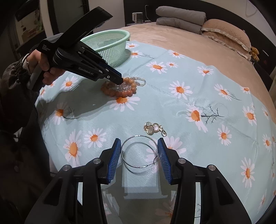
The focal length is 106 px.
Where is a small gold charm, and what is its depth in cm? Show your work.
Pixel: (153, 128)
Edge pixels: (143, 128), (164, 130)
Apparent size = sqrt((164 - 143)^2 + (130 - 128)^2) = 21 px
Actual size: about 3.3 cm
Distance = focal length * actual size / apparent size = 106 * 3.3 / 21 = 16.7 cm
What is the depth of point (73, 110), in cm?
19.6
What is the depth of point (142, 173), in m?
0.126
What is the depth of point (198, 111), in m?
0.185
